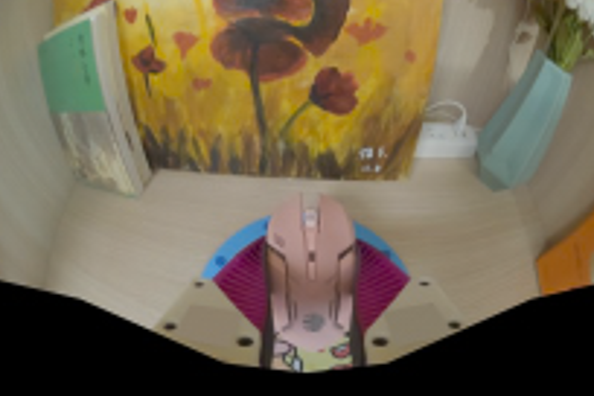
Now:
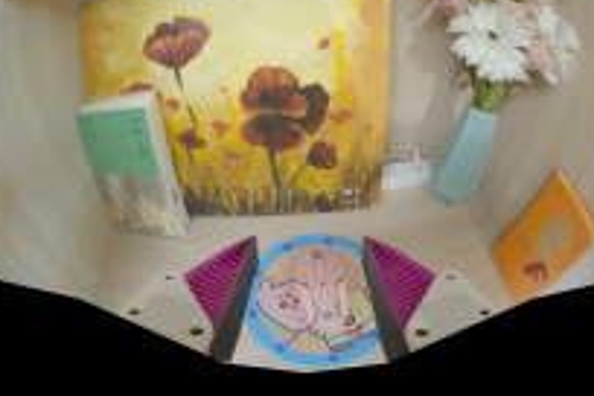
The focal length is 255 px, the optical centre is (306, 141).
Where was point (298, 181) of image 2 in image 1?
[293, 129]
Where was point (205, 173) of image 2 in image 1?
[165, 109]
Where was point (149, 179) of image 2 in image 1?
[96, 116]
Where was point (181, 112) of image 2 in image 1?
[139, 24]
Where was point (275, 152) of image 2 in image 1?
[260, 80]
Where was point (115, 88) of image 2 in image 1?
[76, 8]
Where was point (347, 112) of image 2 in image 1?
[378, 26]
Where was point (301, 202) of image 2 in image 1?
[297, 161]
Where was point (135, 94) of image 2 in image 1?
[92, 10]
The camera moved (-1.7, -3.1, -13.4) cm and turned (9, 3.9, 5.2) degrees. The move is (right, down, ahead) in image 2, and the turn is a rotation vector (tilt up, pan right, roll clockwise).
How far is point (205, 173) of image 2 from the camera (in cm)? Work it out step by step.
Same point in image 1: (165, 109)
Lens distortion: too large to triangulate
Depth by eye: about 37.9 cm
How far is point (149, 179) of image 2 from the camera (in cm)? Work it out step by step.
Same point in image 1: (96, 116)
Lens distortion: too large to triangulate
Depth by eye: about 33.2 cm
